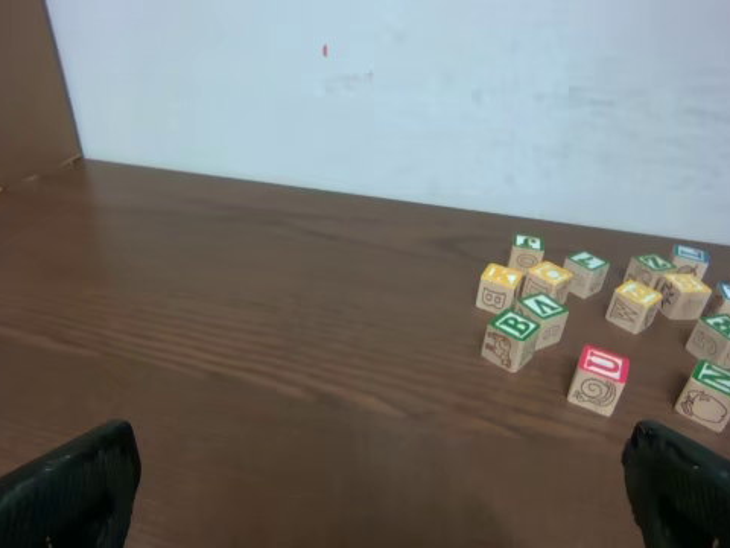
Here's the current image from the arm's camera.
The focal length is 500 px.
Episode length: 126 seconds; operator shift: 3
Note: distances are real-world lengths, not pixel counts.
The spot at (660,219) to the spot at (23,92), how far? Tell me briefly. approx 77.3 centimeters
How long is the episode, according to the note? 126 seconds
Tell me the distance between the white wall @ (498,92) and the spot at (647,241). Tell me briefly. They're about 24.3 centimeters apart.
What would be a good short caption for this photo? Alphabet blocks beside an open gripper
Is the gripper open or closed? The gripper is open, with its two black fingers spread wide apart.
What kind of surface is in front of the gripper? A dark brown wood-grain surface
